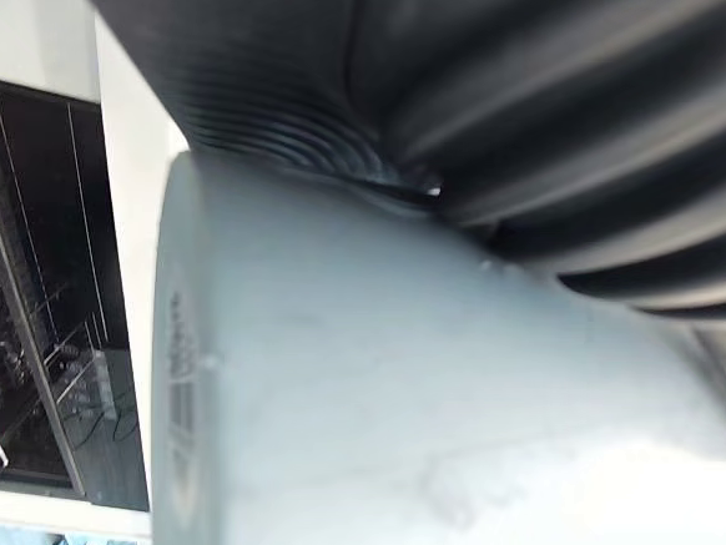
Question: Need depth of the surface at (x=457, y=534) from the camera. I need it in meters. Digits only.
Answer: 0.048

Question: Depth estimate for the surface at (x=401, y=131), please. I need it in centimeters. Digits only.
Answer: 6.4

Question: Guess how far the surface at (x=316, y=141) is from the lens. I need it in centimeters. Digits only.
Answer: 7.2

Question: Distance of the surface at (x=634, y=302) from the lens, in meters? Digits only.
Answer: 0.064

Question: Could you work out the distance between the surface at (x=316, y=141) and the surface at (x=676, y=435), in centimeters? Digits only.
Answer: 8.5

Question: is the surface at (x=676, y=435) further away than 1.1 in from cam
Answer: yes

